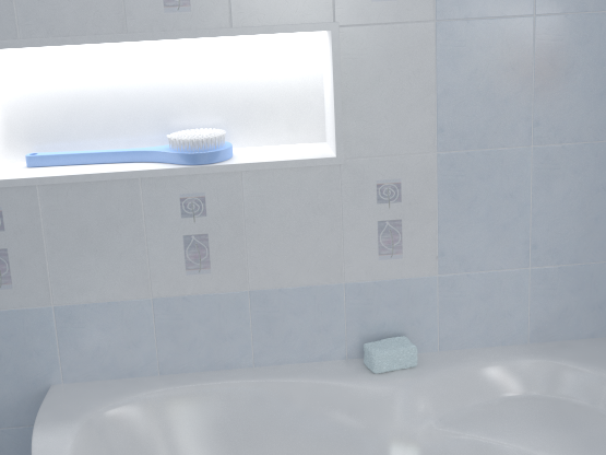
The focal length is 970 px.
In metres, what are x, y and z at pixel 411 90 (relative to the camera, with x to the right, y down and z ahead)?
(0.27, -0.35, 2.44)

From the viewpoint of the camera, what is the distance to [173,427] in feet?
8.19

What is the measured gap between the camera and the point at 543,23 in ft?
7.98

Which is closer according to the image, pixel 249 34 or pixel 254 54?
pixel 249 34

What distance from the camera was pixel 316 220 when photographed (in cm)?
251

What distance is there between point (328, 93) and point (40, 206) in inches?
31.0

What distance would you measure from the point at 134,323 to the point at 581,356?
1184 mm

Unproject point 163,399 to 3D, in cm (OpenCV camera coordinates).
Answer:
(-36, 44, 250)

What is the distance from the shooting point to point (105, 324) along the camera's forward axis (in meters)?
2.53

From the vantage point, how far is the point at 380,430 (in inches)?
95.4

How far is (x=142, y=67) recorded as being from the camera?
2.55 meters

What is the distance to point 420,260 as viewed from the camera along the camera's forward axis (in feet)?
8.43

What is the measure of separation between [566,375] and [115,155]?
1.31m

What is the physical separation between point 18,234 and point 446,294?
1.13 meters

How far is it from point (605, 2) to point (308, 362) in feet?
3.95

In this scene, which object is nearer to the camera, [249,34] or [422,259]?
[249,34]

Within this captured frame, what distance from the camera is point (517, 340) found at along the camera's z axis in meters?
2.66

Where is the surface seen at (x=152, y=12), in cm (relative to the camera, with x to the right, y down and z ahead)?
(-36, -52, 233)

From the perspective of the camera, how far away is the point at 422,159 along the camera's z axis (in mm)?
2495

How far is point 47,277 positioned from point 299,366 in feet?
2.29
